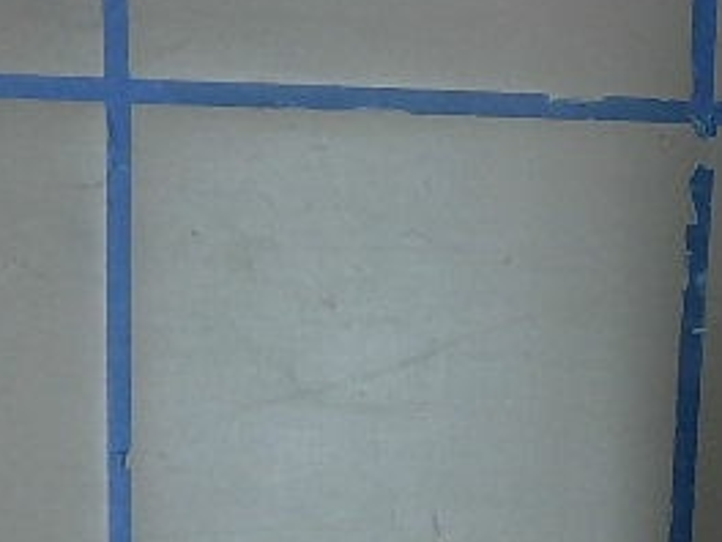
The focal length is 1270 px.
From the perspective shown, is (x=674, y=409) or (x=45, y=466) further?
(x=45, y=466)

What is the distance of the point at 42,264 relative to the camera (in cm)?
55.3

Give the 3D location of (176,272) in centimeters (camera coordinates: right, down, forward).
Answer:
(-7.6, 0.0, 54.5)

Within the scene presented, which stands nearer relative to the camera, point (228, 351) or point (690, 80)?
point (690, 80)

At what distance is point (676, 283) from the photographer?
51.3cm

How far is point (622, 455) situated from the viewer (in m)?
0.529

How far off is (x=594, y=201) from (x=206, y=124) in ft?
0.531

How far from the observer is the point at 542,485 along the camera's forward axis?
0.537m

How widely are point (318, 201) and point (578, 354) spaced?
0.125 m

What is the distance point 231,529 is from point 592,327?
178 mm

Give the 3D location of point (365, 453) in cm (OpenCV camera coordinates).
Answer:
(0.2, 7.7, 54.6)

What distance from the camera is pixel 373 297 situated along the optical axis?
0.534 metres

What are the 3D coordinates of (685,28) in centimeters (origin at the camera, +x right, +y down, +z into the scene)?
(12.9, -9.7, 49.6)

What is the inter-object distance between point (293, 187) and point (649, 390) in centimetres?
17.0

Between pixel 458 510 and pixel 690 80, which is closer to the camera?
pixel 690 80

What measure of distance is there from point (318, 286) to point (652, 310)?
0.139 m

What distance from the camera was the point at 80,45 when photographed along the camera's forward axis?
535 millimetres

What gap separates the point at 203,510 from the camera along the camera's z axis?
561mm

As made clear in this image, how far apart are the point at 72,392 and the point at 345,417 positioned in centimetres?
11.6

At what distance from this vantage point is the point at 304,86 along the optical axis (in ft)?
1.717

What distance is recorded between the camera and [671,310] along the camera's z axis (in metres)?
0.516
